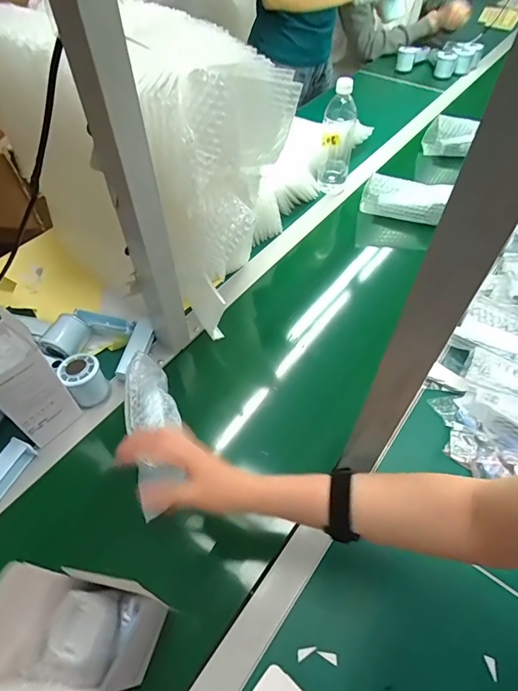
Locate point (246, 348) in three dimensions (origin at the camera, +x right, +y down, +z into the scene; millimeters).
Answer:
(-30, 7, 981)

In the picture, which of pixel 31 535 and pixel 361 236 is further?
pixel 361 236

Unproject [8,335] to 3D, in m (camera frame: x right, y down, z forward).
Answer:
(-0.276, -0.011, 0.456)

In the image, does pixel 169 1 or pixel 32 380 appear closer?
pixel 32 380

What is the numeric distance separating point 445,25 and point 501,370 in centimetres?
135.4

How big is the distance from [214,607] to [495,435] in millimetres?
554

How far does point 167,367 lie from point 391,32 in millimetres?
1391

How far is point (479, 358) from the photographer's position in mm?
587

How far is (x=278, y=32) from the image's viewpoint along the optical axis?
109.1 cm

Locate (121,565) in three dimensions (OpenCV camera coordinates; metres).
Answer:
(-0.242, 0.387, 0.729)

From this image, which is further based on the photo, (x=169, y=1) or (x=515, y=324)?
(x=169, y=1)

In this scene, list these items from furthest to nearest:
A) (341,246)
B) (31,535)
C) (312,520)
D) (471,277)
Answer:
1. (341,246)
2. (31,535)
3. (312,520)
4. (471,277)

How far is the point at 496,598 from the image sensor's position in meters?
0.475

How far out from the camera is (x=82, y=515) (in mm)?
714

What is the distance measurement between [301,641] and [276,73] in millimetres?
637

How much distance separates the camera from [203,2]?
4.257 feet

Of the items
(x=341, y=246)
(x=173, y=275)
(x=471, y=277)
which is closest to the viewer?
(x=471, y=277)

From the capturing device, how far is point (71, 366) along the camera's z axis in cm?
58.0

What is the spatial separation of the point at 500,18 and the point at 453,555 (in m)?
2.150

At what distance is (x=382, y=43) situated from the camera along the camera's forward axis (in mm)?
1384

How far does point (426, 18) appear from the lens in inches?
53.29

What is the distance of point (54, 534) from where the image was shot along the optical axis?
687mm

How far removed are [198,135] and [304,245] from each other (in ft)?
2.130
